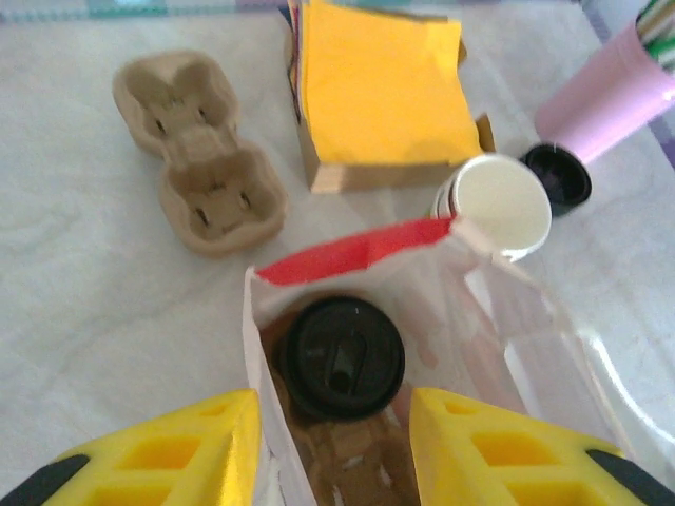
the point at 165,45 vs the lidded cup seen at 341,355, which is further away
the point at 165,45
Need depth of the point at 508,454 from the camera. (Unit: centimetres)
7.1 centimetres
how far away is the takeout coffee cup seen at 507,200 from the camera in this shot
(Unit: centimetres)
33.7 centimetres
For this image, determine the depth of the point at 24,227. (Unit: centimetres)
38.2 centimetres
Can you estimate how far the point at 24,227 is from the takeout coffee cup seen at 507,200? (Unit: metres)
0.433 metres
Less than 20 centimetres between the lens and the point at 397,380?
nope
